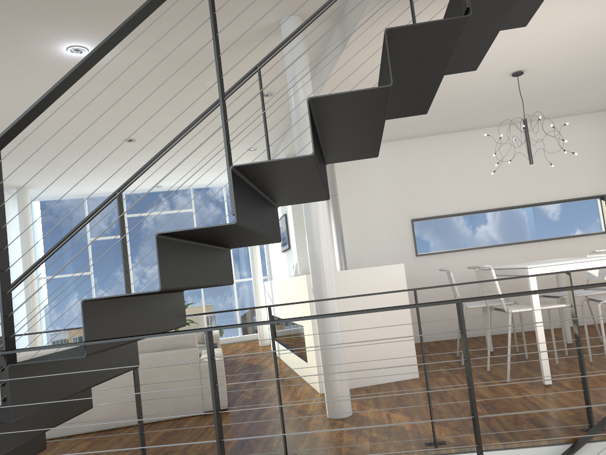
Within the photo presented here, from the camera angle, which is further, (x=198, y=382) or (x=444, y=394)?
(x=198, y=382)

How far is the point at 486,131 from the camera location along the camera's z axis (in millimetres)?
5660

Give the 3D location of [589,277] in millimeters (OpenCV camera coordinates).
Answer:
(2388, 302, 4369)

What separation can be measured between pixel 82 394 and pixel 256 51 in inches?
96.0

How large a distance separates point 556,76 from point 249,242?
11.0ft

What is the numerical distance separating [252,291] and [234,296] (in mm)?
290

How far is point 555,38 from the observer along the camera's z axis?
3492mm

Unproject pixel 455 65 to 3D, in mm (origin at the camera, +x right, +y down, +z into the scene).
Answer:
(667, -768, 2295)

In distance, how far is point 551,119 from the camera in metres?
5.60

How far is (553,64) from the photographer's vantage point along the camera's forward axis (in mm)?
3976

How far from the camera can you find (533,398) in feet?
9.65

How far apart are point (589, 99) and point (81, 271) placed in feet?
22.3

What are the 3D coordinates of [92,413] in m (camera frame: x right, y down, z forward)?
(-1.36, 1.10, 3.37)

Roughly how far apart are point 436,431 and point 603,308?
3785mm

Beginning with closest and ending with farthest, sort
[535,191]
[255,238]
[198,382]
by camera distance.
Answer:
1. [255,238]
2. [198,382]
3. [535,191]

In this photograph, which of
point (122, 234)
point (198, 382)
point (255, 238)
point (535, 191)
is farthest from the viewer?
point (535, 191)

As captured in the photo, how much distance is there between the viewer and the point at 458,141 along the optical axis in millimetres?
5685

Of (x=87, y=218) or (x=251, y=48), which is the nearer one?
(x=87, y=218)

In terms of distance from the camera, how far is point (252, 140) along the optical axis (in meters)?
5.81

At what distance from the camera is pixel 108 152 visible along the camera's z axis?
18.4 ft

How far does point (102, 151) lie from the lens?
5557 millimetres

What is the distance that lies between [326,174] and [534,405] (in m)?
1.70

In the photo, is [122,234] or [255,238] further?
[122,234]
